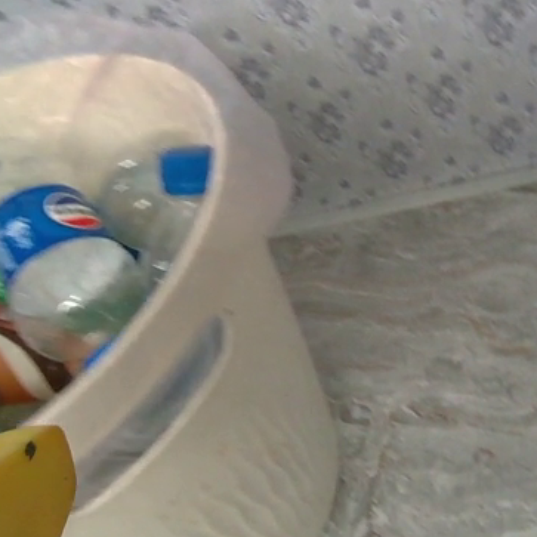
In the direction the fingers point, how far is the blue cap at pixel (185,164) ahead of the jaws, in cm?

The blue cap at pixel (185,164): 18.6 cm.

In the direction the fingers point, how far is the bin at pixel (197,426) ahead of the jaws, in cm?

The bin at pixel (197,426): 10.5 cm.

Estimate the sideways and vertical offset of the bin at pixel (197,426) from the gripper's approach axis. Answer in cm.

Move 6.1 cm to the left and 9.6 cm down.

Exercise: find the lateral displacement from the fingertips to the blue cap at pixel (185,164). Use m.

Estimate: 0.076 m to the left.

